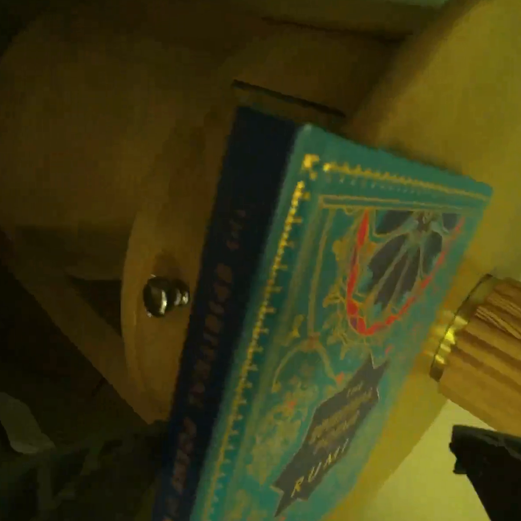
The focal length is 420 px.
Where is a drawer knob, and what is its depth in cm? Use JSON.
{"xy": [160, 296], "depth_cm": 19.1}
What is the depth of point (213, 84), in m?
0.212
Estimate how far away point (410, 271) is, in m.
0.167
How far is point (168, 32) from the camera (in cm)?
29.2
